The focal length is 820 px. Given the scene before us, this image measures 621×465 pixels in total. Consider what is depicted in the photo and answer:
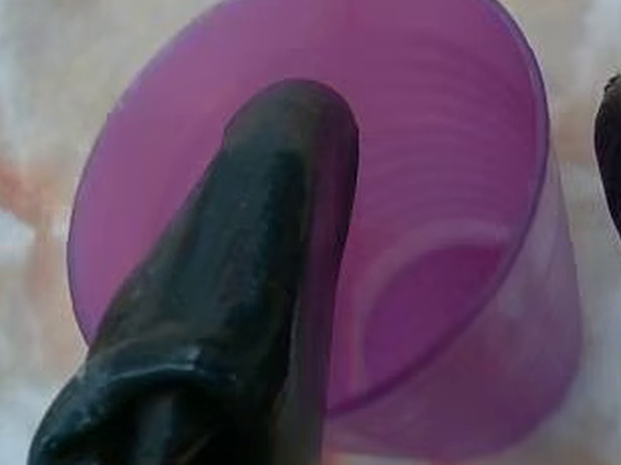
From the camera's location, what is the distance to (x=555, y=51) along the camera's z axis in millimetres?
203

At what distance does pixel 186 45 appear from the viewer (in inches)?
4.99

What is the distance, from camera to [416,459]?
17.2 cm

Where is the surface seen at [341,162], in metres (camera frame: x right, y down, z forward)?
(0.003, -0.008, 0.086)

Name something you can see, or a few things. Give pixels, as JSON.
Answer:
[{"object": "purple plastic cup", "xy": [386, 210]}]

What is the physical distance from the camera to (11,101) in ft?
0.984

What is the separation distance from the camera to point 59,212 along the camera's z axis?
0.855 ft

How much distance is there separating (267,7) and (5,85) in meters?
0.211

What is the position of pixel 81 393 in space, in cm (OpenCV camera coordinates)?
(-1.8, 1.2, 6.4)

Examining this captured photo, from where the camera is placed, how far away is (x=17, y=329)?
0.246 meters

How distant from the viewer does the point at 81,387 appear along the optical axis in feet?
0.210

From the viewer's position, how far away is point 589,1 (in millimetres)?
205
